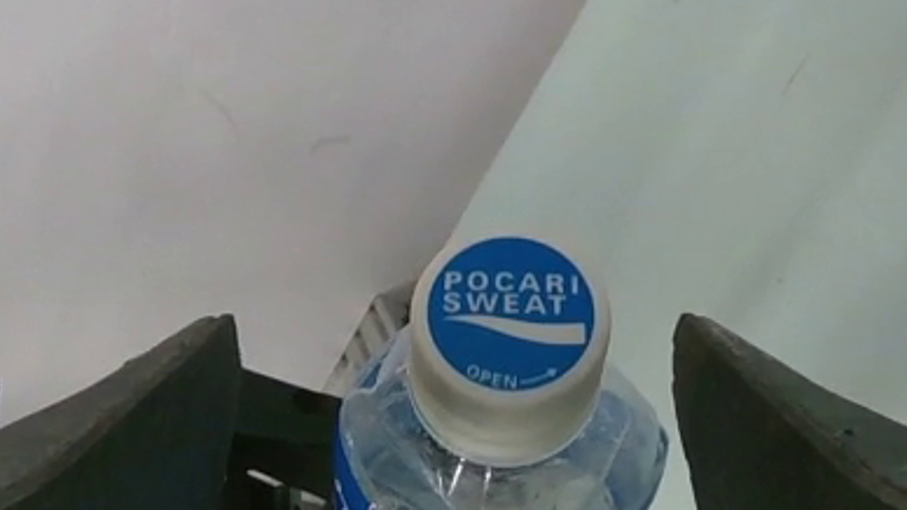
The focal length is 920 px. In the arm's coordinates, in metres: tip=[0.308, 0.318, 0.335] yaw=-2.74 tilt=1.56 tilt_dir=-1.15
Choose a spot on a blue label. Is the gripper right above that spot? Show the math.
Blue label: at (510, 307)
Spot straight below the gripper: (454, 333)
Error right in the image ~ 0.010 m
Error up in the image ~ 0.002 m
Image right, in the arm's axes = (cos(yaw), sin(yaw)) = (cos(-2.74), sin(-2.74)) = (-0.920, -0.391)
Image up, in the arm's axes = (-sin(yaw), cos(yaw)) = (0.391, -0.920)
Move = error right * image right + error up * image up = 0.010 * (-0.920, -0.391) + 0.002 * (0.391, -0.920) = (-0.008, -0.006) m
New position = tip + move = (0.308, 0.318) + (-0.008, -0.006) = (0.300, 0.312) m
Length of the move = sqrt((-0.008)**2 + (-0.006)**2) = 0.010 m
Lined up (within 0.02 m)? 0.010 < 0.02, so yes
